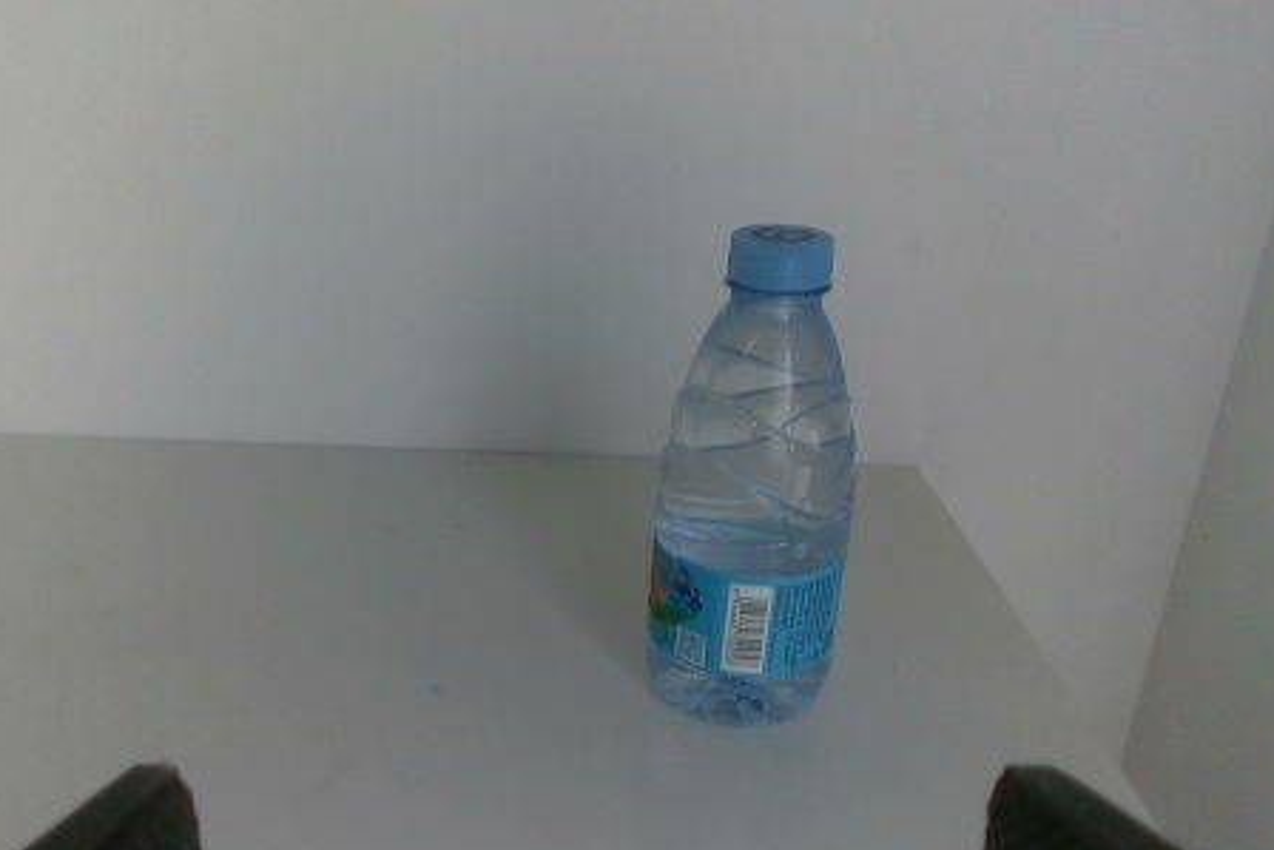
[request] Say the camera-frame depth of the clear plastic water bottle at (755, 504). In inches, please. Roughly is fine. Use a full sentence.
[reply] The clear plastic water bottle at (755, 504) is at a depth of 16 in.
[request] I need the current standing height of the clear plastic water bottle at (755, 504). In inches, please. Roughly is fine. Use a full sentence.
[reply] The clear plastic water bottle at (755, 504) stands 7 in high.
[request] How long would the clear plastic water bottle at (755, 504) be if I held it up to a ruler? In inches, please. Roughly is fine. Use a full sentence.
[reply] The longest measurement of the clear plastic water bottle at (755, 504) is around 7 in.
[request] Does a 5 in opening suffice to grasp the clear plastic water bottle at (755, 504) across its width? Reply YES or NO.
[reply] YES
